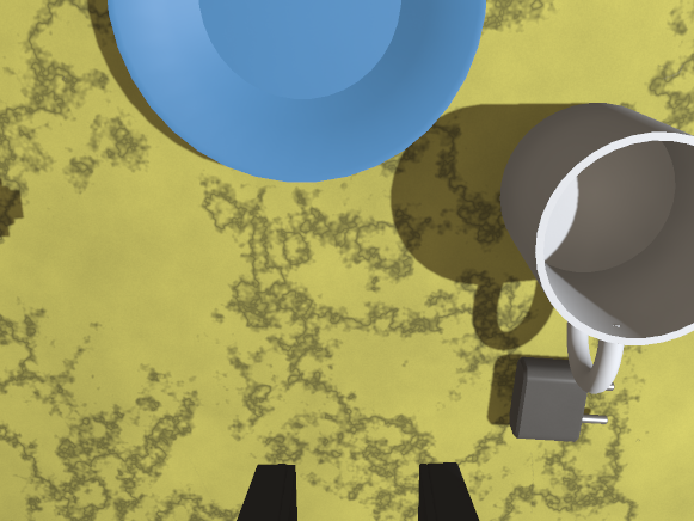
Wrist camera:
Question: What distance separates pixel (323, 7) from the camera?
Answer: Its depth is about 32cm.

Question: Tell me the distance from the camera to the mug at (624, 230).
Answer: The mug at (624, 230) sits about 35cm away.

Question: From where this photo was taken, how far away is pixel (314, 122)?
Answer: Depth: 34cm.

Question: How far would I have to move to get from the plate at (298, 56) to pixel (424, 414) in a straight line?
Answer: Just about 19cm.

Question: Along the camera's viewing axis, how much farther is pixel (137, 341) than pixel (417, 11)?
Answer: That's about 6cm.

